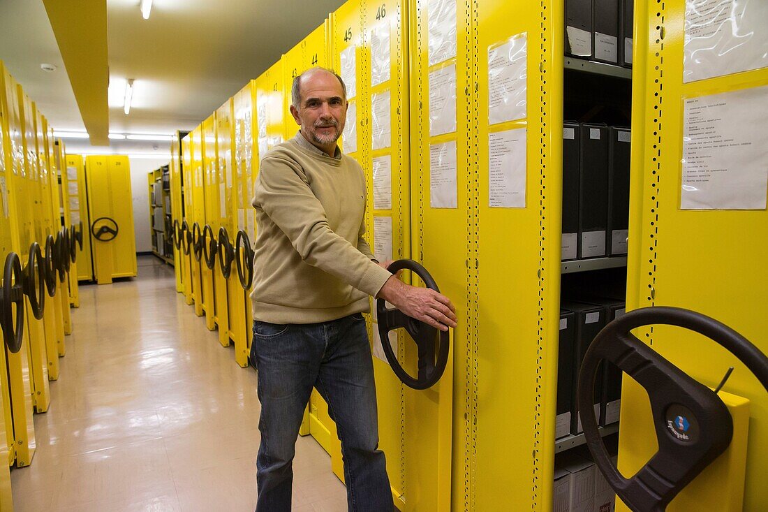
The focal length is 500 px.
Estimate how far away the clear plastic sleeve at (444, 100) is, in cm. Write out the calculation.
Edges: (442, 67), (442, 134)
Physical size ≈ 22.6 cm
Size in pixels = 134 - 67 = 67 px
Depth = focal length × physical size / size in pixels = 500 × 22.6 / 67 = 168.7 cm
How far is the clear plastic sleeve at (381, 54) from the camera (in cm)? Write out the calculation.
Edges: (379, 23), (379, 84)
Physical size ≈ 24.8 cm
Size in pixels = 84 - 23 = 61 px
Depth = focal length × physical size / size in pixels = 500 × 24.8 / 61 = 203.3 cm
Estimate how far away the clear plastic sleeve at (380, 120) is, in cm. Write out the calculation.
Edges: (380, 93), (381, 149)
Physical size ≈ 23.0 cm
Size in pixels = √((381 - 380)² + (149 - 93)²) = 56 px
Depth = focal length × physical size / size in pixels = 500 × 23.0 / 56 = 205.4 cm
